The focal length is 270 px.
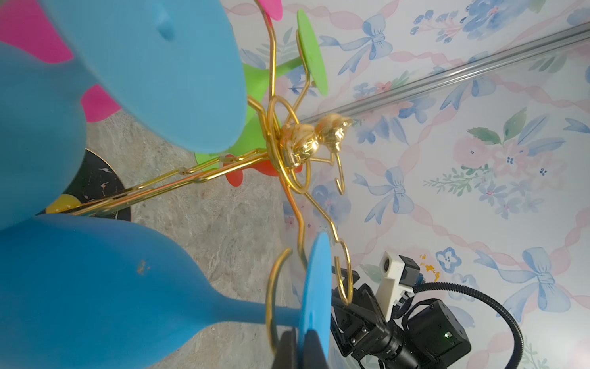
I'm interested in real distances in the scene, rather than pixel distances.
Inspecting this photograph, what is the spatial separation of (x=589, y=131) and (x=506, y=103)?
0.630ft

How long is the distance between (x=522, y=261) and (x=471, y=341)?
23.2 cm

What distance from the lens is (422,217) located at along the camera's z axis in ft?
2.56

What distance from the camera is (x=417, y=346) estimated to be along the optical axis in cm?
39.2

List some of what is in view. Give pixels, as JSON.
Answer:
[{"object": "blue wine glass", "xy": [68, 298]}]

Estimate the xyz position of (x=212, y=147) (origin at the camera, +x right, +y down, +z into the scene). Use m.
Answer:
(-0.025, -0.010, 0.082)

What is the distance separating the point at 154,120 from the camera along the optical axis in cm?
6.4

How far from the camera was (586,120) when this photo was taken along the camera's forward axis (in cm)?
68.1

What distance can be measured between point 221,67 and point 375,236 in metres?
0.80

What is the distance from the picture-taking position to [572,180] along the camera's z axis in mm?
662

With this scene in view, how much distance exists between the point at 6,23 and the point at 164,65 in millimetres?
187

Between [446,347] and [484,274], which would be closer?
[446,347]

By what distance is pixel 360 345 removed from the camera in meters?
0.37

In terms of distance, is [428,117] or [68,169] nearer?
[68,169]

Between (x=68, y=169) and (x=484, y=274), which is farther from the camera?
(x=484, y=274)

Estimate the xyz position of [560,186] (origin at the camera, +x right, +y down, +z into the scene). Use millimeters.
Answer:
(675, 5, 669)

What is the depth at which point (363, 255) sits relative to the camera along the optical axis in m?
0.83

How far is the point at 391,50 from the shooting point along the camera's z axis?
70.6cm
